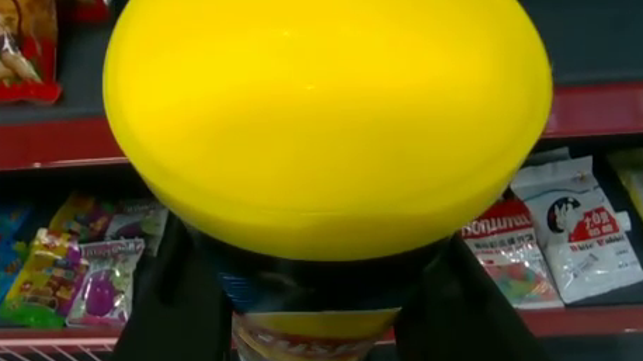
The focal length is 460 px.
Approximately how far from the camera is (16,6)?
14.64 inches

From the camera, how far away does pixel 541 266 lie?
28.13 inches

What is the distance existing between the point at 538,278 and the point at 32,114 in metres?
0.689

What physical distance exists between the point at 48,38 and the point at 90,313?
0.439 metres

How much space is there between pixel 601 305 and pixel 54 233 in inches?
34.52

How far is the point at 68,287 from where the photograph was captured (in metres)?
0.688

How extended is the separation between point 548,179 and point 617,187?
15.2 cm

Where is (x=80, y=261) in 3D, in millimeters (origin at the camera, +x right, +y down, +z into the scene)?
(-397, 135, 710)

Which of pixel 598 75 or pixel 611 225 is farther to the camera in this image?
pixel 611 225

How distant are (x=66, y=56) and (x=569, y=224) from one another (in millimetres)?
732

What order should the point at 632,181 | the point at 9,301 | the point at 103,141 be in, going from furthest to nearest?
the point at 632,181, the point at 9,301, the point at 103,141

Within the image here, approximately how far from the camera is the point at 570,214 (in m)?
0.752

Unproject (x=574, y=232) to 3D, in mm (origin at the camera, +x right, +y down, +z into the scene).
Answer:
(385, 80, 739)

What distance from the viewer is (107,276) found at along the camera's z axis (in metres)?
0.687

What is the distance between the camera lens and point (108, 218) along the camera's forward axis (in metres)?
0.788

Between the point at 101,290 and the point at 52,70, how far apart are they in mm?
409

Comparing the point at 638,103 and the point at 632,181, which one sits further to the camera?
the point at 632,181

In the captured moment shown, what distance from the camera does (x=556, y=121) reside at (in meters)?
0.382

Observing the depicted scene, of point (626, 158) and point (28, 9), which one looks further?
point (626, 158)

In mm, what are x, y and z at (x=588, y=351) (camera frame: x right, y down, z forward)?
(586, 379, 1065)

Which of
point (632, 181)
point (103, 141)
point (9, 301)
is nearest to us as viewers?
point (103, 141)

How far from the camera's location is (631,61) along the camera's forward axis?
1.287ft

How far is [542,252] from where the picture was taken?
735 millimetres
